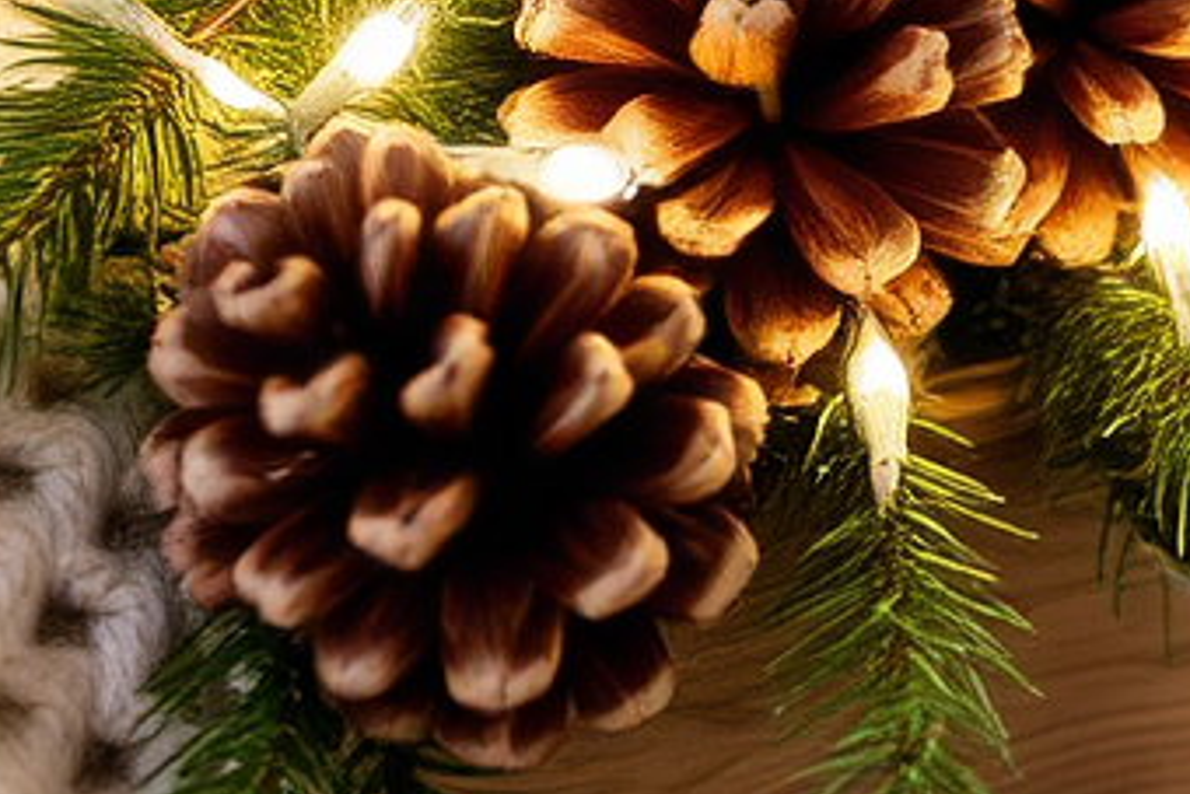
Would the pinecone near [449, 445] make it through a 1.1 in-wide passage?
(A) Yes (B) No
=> (B) No
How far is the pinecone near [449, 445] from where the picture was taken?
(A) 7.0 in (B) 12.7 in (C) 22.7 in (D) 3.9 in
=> (B) 12.7 in
